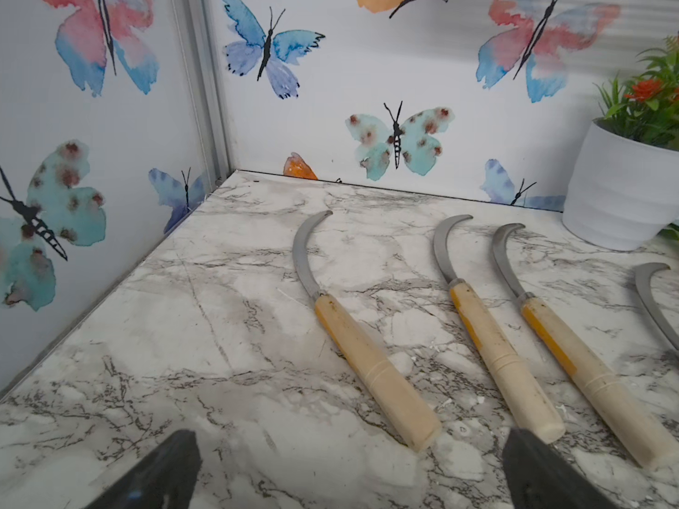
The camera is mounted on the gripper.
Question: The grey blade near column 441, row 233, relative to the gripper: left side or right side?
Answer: Going by the photo, right.

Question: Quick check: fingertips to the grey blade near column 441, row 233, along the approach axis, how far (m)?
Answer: Still 0.271 m.

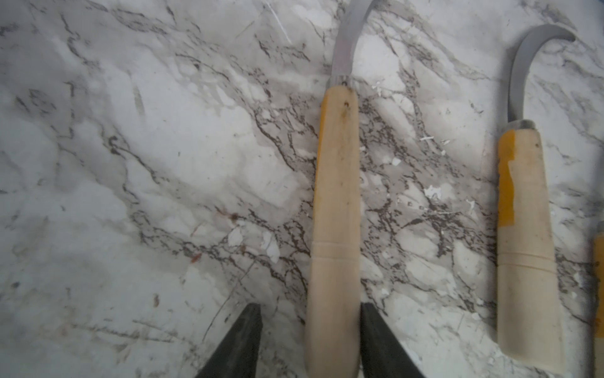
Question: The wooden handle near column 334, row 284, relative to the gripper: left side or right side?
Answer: Going by the photo, right.

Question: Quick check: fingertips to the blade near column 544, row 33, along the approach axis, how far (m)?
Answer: Still 0.161 m.

